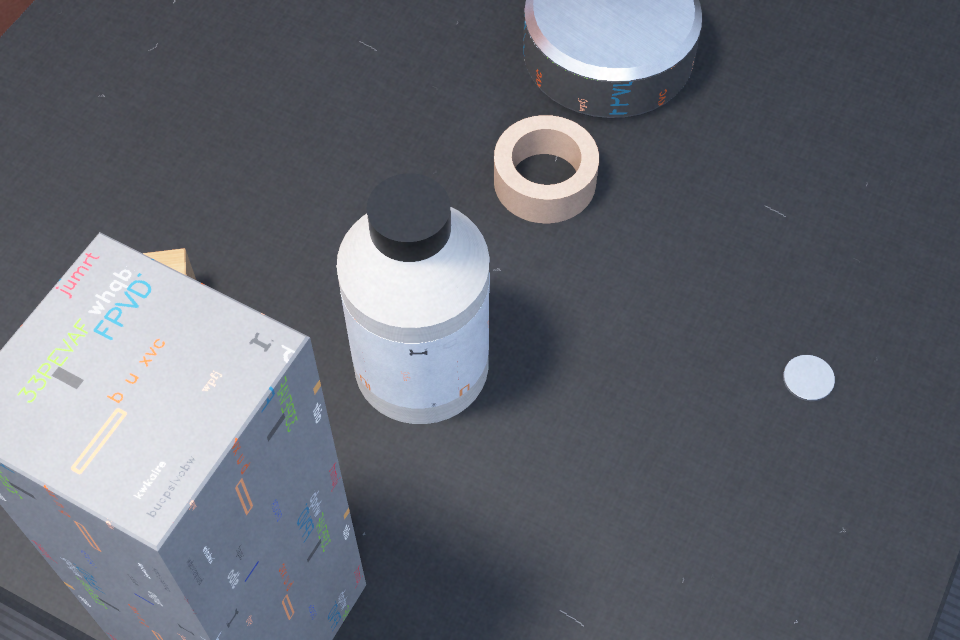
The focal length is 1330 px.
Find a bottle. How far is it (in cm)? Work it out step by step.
Location: (416, 301)
Opposite edges: (341, 298), (488, 298)
Size in pixels = 488 − 341 = 147 px
Real size ≈ 5.6 cm
Distance = focal length × real size ÷ size in pixels = 1330 × 5.6 ÷ 147 = 50.7 cm
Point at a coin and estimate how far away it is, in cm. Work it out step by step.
Location: (809, 378)
Opposite edges: (783, 378), (834, 378)
Size in pixels = 834 − 783 = 51 px
Real size ≈ 2.2 cm
Distance = focal length × real size ÷ size in pixels = 1330 × 2.2 ÷ 51 = 57.4 cm
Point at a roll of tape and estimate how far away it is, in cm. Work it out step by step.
Location: (551, 142)
Opposite edges: (546, 115), (546, 222)
Size in pixels = 222 − 115 = 107 px
Real size ≈ 5.2 cm
Distance = focal length × real size ÷ size in pixels = 1330 × 5.2 ÷ 107 = 64.6 cm
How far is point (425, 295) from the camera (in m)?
0.486
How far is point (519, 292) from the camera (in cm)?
59.5
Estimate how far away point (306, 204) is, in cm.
61.9
